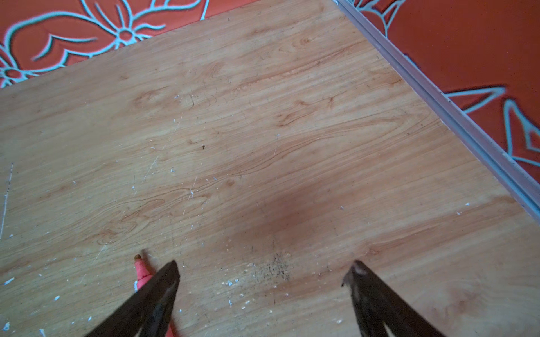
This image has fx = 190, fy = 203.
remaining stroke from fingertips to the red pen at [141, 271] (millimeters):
61
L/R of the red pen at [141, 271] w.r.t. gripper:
left
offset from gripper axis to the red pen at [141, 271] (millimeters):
left: 119, down: 86
